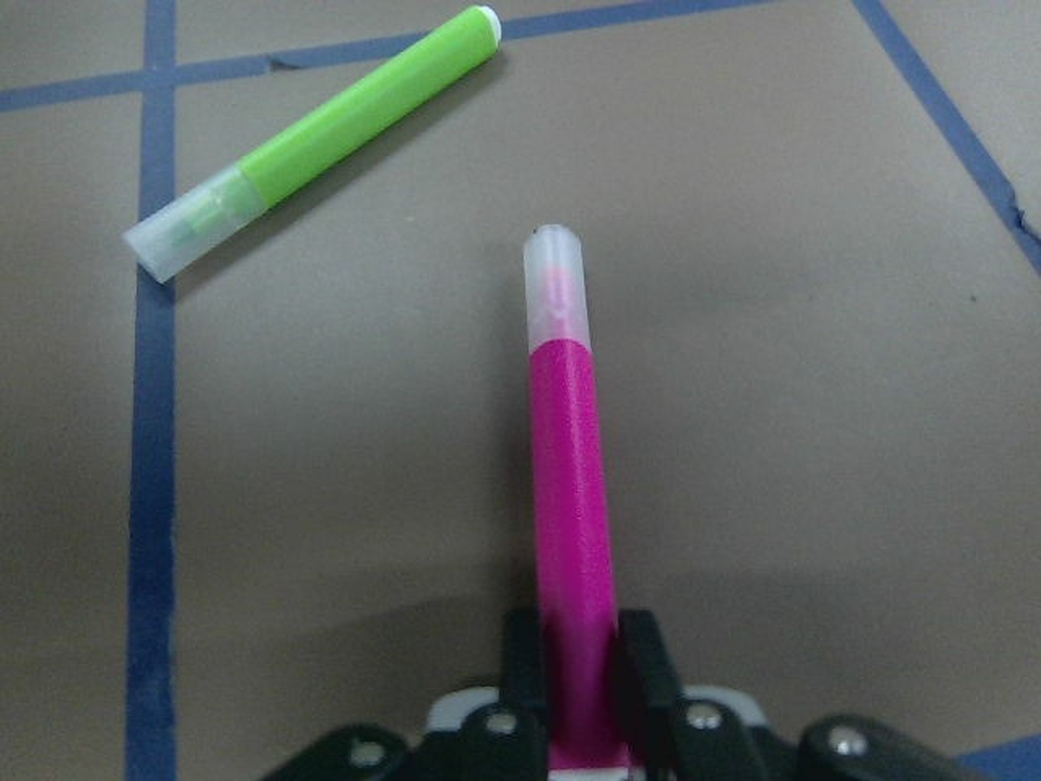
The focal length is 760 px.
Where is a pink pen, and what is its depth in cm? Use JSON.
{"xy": [573, 537], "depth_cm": 14.9}
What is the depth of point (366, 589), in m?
0.166
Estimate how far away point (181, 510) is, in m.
0.175
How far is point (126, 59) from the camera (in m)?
0.252
